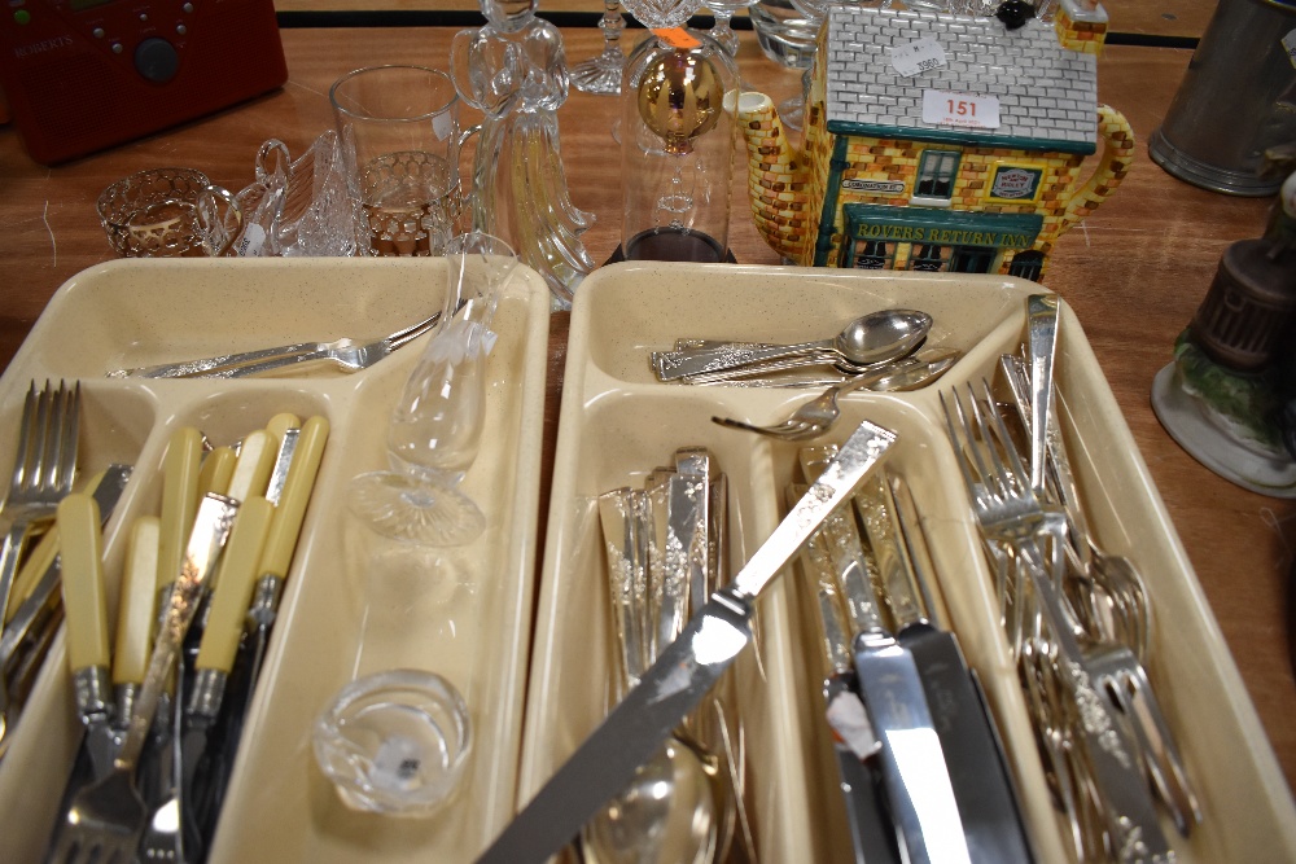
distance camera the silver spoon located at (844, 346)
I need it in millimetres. 519 millimetres
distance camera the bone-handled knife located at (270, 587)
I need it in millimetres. 411 millimetres
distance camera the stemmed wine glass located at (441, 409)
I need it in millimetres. 467 millimetres
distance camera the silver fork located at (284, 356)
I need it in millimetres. 514 millimetres
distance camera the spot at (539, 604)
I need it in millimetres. 396 millimetres
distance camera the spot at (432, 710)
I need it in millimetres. 399 millimetres
